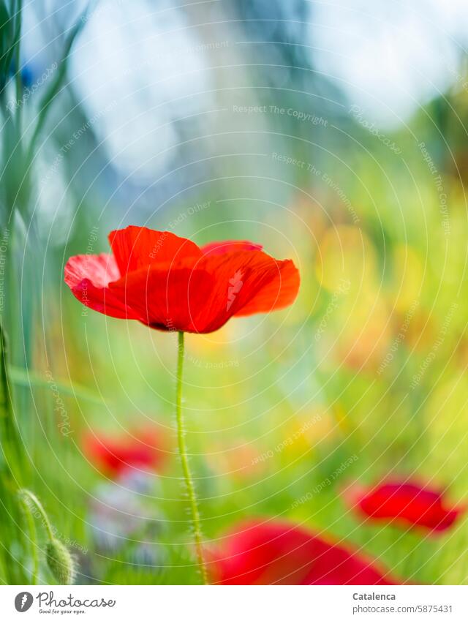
Q: Quick one: depth of the red poppy flower at pixel (179,281)? Report lengths in centimeters. Return JSON.
A: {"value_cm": 24}
Q: Check whether the distance from the camera to the green flower stem at pixel (186,464) is below 13 centimetres. Return JSON.
A: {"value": false}
Q: In this picture, how far from the camera is point (405,398)? Report lengths in centimeters. Return JSON.
A: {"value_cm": 31}
Q: What is the depth value of point (271,186)? Report lengths in centimeters. Return JSON.
A: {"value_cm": 33}
Q: Not the pixel distance, the real one: how far is the red poppy flower at pixel (179,281) from point (271,186)? Report lengths in centimeters. Return JSON.
A: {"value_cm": 10}
Q: What distance is point (106,194) from the camera at? Report lengths in centimeters. Return JSON.
A: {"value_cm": 32}
Q: Checking: how far is point (363,343) from my camera right now? Report lengths in centimeters. Return JSON.
A: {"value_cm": 32}
